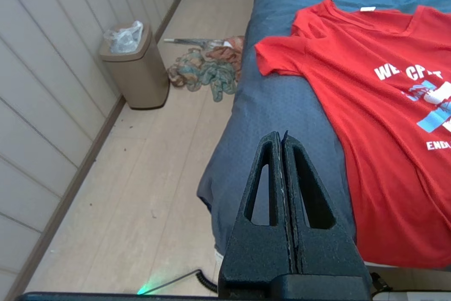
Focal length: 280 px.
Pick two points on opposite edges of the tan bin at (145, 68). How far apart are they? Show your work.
Real span ≈ 23.1 cm
Edge pixels: (114, 81), (162, 61)
Span in pixels = sqrt((162 - 114)^2 + (81 - 61)^2) = 52 px
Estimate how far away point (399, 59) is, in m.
0.472
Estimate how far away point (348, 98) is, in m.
0.435
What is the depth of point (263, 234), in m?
0.078
